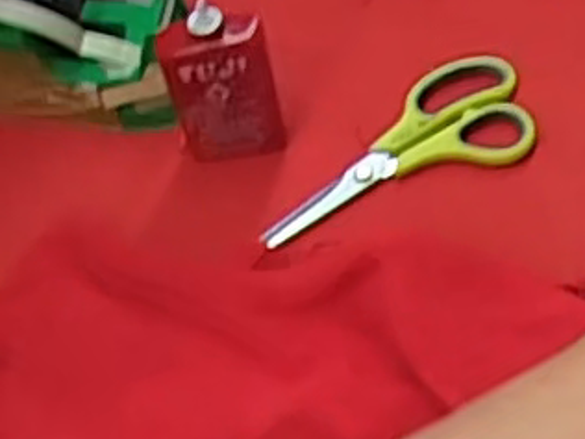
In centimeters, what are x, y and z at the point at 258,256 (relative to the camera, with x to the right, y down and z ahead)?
(-1.8, 2.0, 59.6)

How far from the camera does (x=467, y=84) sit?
64.4 cm

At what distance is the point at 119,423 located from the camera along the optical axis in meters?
0.556

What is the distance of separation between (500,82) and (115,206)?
24.5 centimetres

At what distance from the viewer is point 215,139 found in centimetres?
62.2

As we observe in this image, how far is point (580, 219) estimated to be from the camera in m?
0.623

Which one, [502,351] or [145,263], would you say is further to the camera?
[145,263]

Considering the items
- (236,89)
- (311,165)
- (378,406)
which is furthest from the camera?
(311,165)

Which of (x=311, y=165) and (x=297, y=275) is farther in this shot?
(x=311, y=165)

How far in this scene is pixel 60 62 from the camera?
63.6 centimetres

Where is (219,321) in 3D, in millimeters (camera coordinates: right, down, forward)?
(-37, 52, 575)

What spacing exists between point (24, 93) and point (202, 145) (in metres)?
0.113

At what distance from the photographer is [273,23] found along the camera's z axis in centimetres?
72.6

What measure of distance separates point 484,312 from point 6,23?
0.300 metres

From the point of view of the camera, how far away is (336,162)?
0.666 metres

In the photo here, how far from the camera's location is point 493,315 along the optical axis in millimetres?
549

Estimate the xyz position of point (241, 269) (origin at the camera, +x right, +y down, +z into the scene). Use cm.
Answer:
(-2.7, 2.6, 59.1)

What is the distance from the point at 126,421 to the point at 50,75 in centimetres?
21.0

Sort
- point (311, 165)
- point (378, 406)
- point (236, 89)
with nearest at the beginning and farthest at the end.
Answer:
point (378, 406), point (236, 89), point (311, 165)

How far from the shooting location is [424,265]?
548mm

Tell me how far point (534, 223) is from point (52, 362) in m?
0.270

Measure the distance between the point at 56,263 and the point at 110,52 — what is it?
0.124m

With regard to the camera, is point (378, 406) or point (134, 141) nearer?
point (378, 406)
